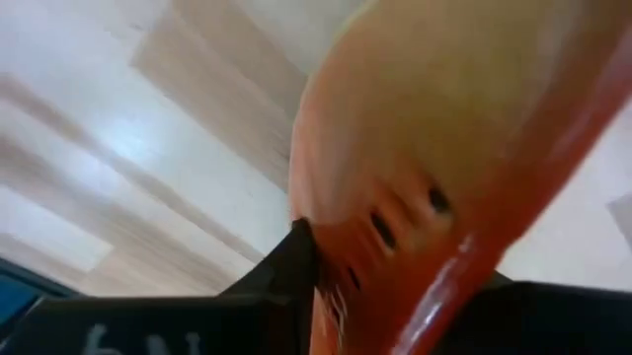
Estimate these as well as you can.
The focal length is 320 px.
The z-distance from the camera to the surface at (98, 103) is 105 millimeters.
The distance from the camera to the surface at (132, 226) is 143 millimeters.
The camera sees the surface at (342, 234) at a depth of 84 millimeters.
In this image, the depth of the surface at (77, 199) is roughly 135 millimeters.
